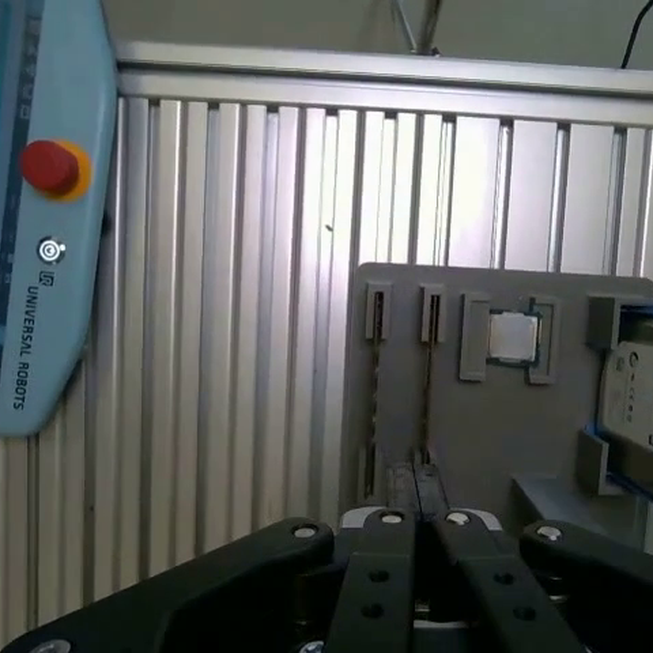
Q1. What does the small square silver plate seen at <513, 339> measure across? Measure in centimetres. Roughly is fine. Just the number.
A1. 3

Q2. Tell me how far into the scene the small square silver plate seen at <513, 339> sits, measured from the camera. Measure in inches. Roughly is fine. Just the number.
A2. 14

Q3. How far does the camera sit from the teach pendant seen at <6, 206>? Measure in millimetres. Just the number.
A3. 332

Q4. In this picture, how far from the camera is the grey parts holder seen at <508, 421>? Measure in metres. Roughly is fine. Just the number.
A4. 0.37

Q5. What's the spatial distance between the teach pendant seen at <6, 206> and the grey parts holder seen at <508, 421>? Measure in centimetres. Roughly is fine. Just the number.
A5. 35

